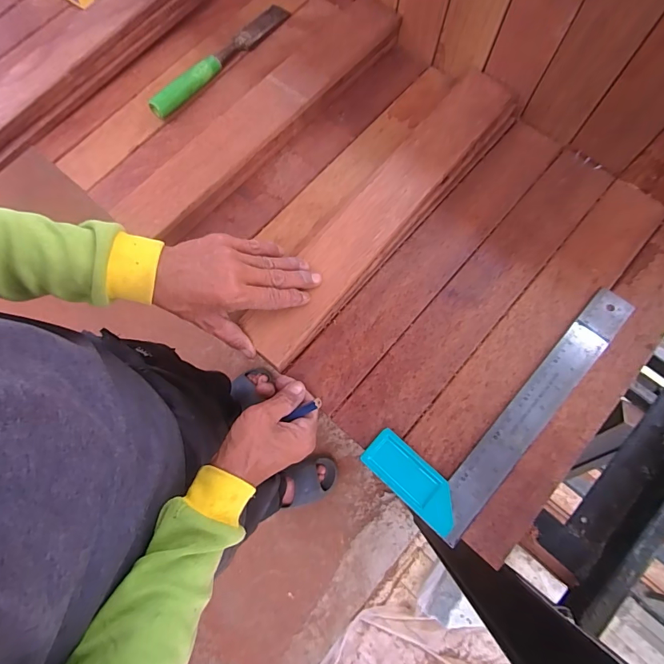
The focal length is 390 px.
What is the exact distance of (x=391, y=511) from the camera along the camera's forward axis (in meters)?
1.110

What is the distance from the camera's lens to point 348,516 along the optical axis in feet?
3.663

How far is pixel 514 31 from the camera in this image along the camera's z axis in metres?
0.424

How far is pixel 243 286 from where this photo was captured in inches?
13.60

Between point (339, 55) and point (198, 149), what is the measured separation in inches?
8.15

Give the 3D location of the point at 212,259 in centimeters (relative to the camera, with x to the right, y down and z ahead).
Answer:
(-10.5, -6.4, 34.5)

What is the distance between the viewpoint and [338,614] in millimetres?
1049

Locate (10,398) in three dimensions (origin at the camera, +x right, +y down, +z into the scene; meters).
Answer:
(-0.173, 0.036, 0.212)

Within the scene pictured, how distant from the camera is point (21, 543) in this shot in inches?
7.53

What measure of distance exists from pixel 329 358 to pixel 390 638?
1.013 m

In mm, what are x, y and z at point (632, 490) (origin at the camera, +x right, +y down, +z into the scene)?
(283, 149, 371)

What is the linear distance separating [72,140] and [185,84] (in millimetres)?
163

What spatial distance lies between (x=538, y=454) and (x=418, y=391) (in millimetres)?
124

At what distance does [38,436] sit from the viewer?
0.225m

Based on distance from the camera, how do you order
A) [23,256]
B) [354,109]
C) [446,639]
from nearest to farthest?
[23,256] < [354,109] < [446,639]

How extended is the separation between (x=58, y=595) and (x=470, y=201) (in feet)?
1.613

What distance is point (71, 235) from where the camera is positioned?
0.318m

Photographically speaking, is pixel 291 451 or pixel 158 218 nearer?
pixel 291 451

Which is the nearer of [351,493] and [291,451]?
[291,451]

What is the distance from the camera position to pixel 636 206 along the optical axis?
443mm

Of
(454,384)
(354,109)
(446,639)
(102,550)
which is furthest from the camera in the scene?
(446,639)

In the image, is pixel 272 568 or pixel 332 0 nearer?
pixel 332 0

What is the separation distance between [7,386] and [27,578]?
9.7cm
